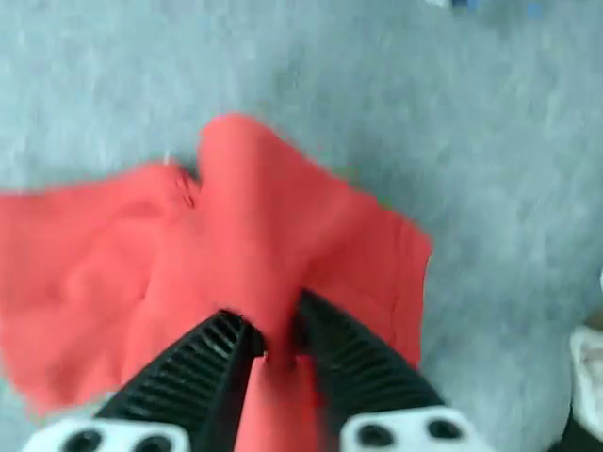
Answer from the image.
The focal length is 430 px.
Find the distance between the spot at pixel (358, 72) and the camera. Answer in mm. 249 millimetres
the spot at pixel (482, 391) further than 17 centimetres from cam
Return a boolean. true
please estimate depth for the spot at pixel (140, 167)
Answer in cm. 24.7 centimetres
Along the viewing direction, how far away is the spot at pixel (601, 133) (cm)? 24.2 centimetres
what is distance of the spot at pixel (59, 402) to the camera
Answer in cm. 22.3 centimetres
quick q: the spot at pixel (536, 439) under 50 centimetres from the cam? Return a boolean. true
